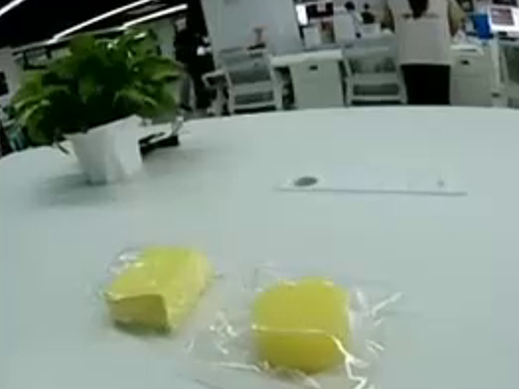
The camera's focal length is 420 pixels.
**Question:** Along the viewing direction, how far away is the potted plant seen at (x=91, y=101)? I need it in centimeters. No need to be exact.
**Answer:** Depth: 78 centimeters.

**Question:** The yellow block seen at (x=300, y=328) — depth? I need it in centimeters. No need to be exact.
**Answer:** 29 centimeters.

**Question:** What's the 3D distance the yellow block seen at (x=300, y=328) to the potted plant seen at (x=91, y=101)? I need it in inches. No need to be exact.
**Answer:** That's roughly 27 inches.

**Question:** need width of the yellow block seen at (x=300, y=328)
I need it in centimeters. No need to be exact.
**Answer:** It's about 7 centimeters across.

